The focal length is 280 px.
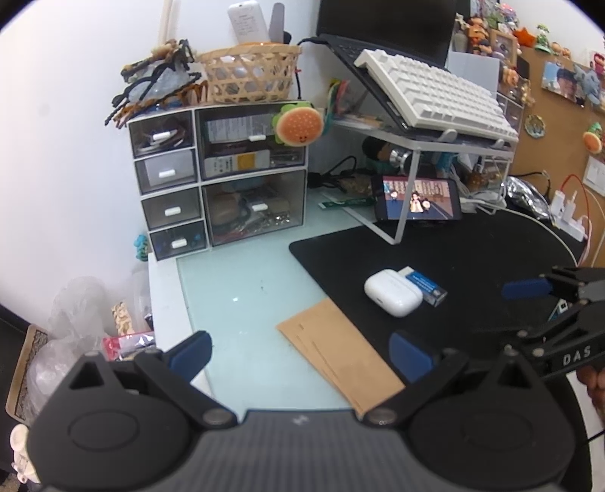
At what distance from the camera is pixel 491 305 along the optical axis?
27.8 cm

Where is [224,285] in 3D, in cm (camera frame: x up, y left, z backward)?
(-2.1, 8.4, -30.3)

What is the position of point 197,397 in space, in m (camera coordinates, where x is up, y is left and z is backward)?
(-0.034, 0.027, -0.064)

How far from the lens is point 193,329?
25.0 cm

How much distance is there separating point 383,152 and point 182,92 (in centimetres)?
40.2

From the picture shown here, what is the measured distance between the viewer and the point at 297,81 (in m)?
0.354

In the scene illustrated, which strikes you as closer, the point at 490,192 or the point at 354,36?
the point at 354,36

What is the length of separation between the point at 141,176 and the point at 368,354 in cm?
29.6

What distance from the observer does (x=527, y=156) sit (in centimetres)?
57.9

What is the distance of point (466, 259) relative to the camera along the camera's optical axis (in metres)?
0.354

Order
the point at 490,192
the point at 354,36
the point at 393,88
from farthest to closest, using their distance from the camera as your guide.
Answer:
the point at 490,192, the point at 354,36, the point at 393,88

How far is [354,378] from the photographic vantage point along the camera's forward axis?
0.212 m

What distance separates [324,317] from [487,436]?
0.226 metres

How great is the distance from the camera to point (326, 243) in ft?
1.217

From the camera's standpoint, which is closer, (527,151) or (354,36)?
(354,36)

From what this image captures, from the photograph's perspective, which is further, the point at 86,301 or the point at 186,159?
the point at 86,301

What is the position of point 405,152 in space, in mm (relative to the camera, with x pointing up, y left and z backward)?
(140, -128, -306)

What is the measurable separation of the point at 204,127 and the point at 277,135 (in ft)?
0.279

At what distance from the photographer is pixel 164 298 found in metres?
0.279

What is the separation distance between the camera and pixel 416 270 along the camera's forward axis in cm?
32.8

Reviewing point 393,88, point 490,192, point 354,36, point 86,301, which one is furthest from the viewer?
point 490,192

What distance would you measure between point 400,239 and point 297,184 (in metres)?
0.160

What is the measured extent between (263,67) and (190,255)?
0.805 feet
